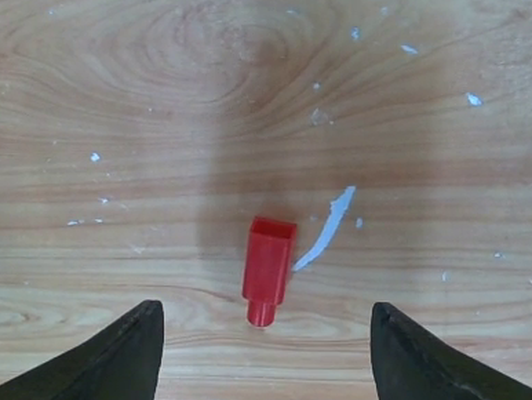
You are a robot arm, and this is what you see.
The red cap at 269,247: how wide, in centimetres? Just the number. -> 1.3
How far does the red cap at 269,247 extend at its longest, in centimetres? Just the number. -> 3.4
